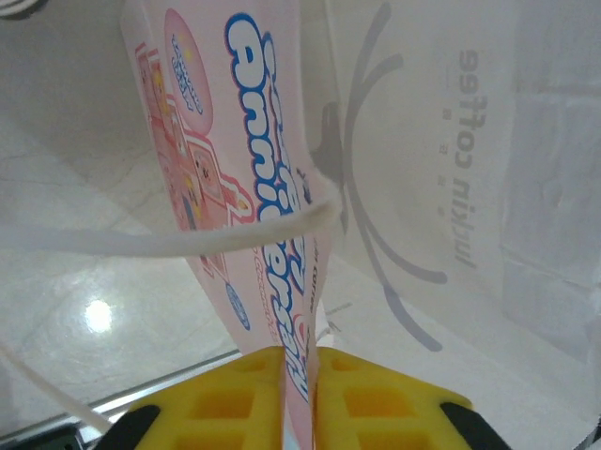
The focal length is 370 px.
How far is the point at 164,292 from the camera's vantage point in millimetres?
365

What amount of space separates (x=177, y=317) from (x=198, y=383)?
0.333m

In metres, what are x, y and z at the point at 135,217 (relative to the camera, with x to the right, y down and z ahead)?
(-0.143, -0.007, 0.330)

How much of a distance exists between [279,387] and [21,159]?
1.000ft

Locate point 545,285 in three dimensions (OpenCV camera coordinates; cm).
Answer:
(11.0, 2.6, 16.1)

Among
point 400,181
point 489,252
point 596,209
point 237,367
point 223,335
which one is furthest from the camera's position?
point 223,335

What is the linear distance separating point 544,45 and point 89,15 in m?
0.292

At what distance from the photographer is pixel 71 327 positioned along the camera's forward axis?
335 millimetres

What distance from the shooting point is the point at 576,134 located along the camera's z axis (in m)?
0.129

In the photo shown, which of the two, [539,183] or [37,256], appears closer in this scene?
[539,183]

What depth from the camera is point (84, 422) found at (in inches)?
14.55

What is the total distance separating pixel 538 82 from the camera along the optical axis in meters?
0.136

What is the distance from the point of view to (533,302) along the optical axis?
0.560 feet

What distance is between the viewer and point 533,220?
0.508 ft

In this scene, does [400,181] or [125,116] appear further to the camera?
[125,116]

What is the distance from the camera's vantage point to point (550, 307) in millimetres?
163

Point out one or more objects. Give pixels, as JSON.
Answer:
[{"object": "thin pink sachet", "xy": [254, 187]}]

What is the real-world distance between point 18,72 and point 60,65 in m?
0.028
